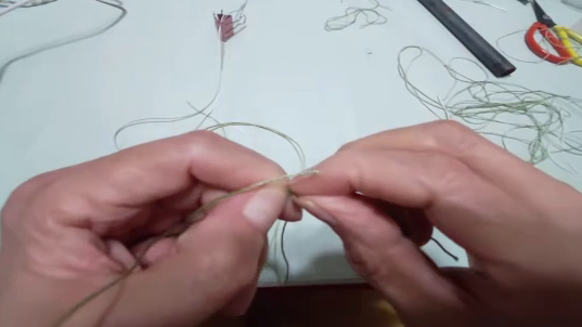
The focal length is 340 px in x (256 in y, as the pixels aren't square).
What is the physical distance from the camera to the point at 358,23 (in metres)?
0.35

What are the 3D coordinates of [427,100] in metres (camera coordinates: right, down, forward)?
(0.132, -0.078, 0.314)

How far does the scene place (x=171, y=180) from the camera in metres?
0.10

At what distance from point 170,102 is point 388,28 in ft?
0.86

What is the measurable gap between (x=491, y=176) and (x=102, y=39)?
371 mm

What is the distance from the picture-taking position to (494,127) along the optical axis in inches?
12.23

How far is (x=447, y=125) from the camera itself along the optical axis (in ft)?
0.31

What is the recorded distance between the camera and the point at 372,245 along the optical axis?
0.10 metres

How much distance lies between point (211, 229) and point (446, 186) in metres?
0.06

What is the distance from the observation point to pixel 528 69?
344 millimetres

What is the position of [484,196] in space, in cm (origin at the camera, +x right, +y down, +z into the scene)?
(4.4, 0.9, 8.2)

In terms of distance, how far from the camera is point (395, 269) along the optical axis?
10.4 cm

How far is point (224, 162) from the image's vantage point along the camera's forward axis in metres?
0.10

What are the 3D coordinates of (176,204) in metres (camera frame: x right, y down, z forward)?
(-0.034, 0.015, 0.115)

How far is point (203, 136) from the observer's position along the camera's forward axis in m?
0.10
